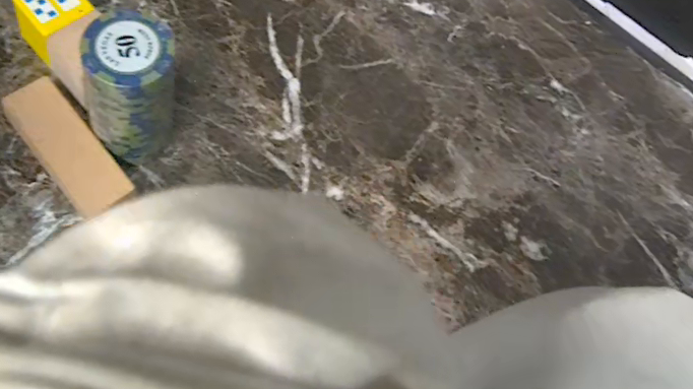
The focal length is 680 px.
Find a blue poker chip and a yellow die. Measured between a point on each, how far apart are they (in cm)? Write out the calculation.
Blue poker chip: at (130, 45), depth ≈ 29.6 cm
Yellow die: at (49, 6), depth ≈ 34.2 cm
Gap across the image ≈ 5.9 cm
Depth gap = 34.2 − 29.6 = 4.6 cm
Total distance = √(gap across the image² + depth gap²) = √(5.9² + 4.6²) = 7.5 cm
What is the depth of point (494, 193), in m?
0.376
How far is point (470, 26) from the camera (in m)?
0.436
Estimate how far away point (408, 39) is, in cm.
42.0
